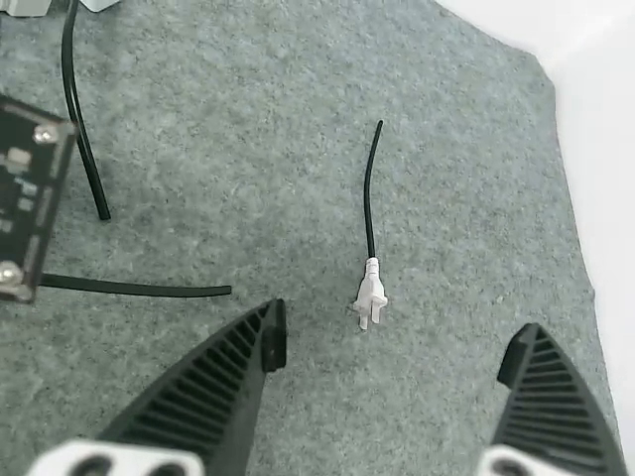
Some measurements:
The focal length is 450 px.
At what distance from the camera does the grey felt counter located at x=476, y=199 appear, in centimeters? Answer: 42.2
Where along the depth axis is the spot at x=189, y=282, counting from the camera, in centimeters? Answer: 25.7
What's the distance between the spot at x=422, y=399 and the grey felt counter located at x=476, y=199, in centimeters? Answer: 19.6
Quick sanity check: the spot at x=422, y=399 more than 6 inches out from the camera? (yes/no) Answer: Yes.
